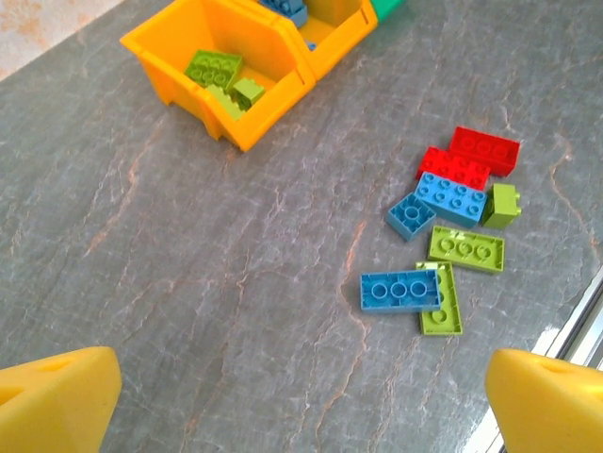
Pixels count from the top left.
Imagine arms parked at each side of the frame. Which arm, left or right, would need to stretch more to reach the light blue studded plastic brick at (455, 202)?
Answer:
Left
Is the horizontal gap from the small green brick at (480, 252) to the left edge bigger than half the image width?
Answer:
Yes
